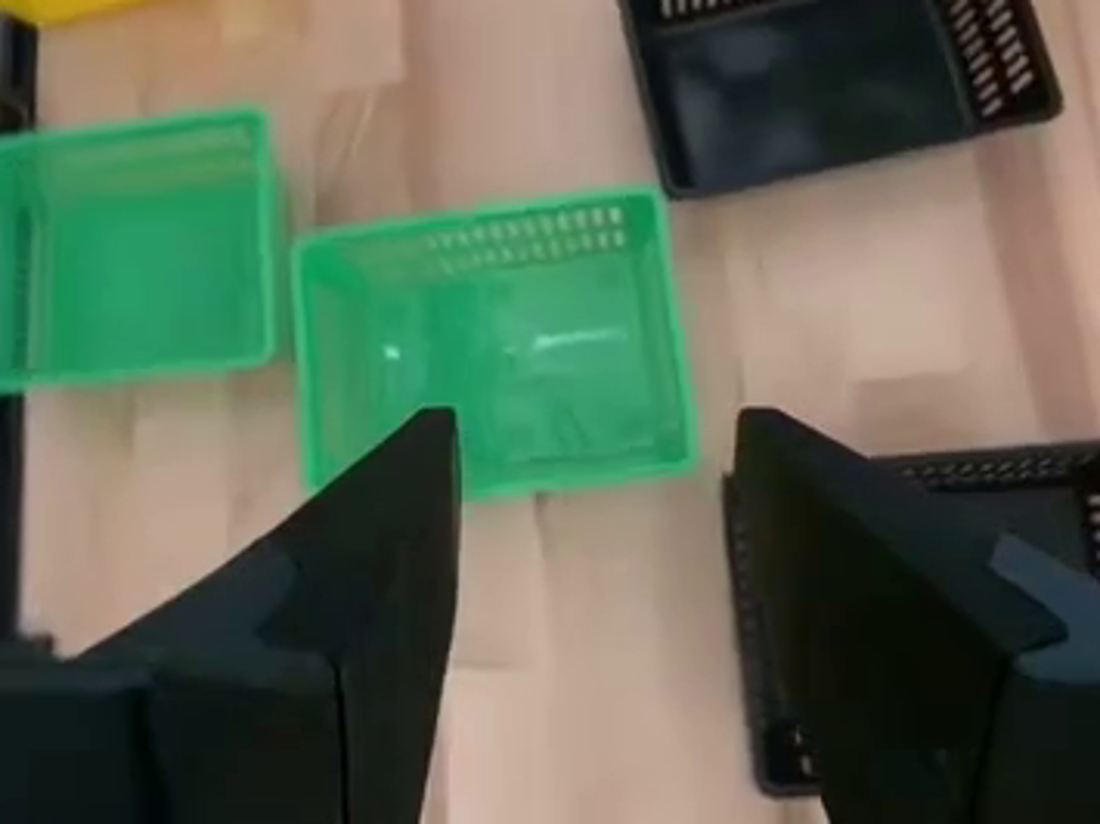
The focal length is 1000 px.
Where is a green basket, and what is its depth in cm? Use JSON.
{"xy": [113, 221], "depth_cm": 48.5}
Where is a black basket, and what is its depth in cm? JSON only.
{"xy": [838, 48], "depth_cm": 45.2}
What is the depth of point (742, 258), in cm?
43.8
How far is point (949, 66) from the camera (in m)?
0.442
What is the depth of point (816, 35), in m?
0.455
